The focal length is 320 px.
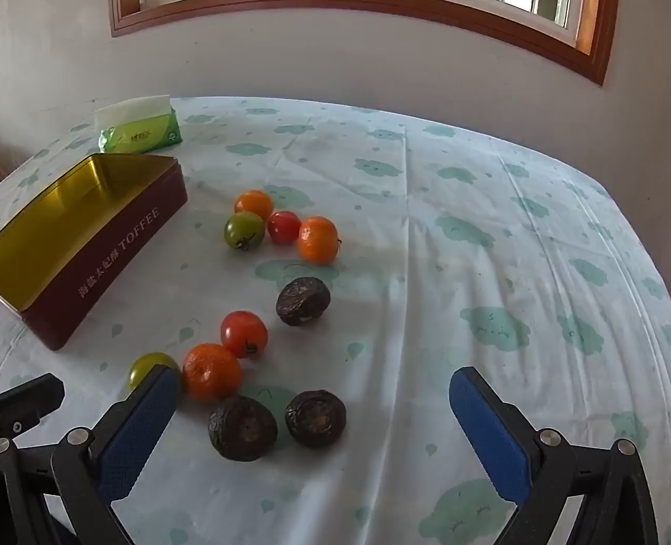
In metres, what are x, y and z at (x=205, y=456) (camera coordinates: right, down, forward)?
(-0.077, 0.112, 0.161)

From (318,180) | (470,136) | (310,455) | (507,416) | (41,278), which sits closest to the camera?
(507,416)

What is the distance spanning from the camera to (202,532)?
0.416 ft

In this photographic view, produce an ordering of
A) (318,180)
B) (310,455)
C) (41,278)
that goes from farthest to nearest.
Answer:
(318,180) → (41,278) → (310,455)

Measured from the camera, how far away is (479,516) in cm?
14.3

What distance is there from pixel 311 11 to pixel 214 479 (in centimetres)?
92.6

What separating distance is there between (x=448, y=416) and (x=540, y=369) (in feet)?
0.329

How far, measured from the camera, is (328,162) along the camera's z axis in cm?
41.1

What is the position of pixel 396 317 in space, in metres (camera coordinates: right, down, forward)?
(0.048, 0.035, 0.247)

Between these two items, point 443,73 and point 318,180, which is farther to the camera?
point 443,73

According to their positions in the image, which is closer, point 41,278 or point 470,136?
point 41,278

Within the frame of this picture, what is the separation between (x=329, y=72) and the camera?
73.8cm

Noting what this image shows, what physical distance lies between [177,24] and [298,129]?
688 mm

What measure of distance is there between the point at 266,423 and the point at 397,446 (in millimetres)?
82

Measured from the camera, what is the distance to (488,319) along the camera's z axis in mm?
251

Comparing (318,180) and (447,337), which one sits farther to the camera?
(318,180)

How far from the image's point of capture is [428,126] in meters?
0.552

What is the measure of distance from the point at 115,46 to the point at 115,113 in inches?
30.54

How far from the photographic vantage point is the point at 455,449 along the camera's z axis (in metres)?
0.176

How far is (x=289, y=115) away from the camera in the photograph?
535mm

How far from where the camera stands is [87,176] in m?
0.329

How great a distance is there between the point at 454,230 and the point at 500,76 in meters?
0.630

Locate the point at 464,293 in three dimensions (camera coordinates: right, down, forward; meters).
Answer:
(0.115, 0.019, 0.269)
